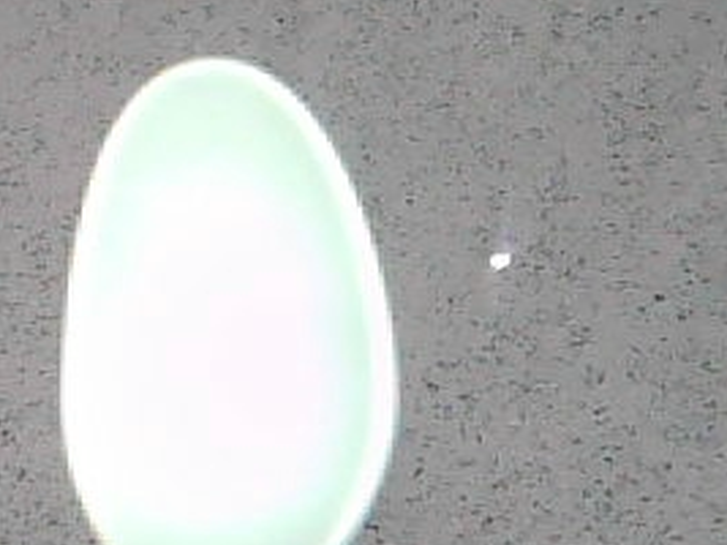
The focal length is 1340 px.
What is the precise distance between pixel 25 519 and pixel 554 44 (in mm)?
246

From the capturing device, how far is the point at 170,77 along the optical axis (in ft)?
0.433

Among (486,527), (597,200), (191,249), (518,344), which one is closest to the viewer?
(191,249)

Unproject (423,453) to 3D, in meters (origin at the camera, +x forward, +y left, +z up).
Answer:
(0.377, -0.017, -0.051)

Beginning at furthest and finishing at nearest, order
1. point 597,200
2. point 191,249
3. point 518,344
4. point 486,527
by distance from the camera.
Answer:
point 597,200 > point 518,344 > point 486,527 > point 191,249

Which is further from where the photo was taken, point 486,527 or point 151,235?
point 486,527

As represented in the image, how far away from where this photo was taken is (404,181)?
0.434 m

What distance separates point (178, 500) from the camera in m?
0.122

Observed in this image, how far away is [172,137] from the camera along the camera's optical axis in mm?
131

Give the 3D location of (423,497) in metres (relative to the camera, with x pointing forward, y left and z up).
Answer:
(0.369, -0.016, -0.062)

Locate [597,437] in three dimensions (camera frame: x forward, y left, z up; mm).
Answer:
(388, -66, -47)

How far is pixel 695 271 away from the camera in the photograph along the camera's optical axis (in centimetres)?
42.6

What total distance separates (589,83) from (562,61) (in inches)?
0.50

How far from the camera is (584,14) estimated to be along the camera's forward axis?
0.486m

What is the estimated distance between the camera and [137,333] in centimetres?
12.8

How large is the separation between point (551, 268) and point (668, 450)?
67 millimetres

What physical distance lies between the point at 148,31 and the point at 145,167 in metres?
0.339

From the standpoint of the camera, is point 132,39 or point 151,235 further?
point 132,39

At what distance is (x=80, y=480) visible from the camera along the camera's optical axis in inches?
4.93

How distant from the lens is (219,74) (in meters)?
0.131

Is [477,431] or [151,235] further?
[477,431]

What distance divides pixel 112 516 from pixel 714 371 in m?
0.309
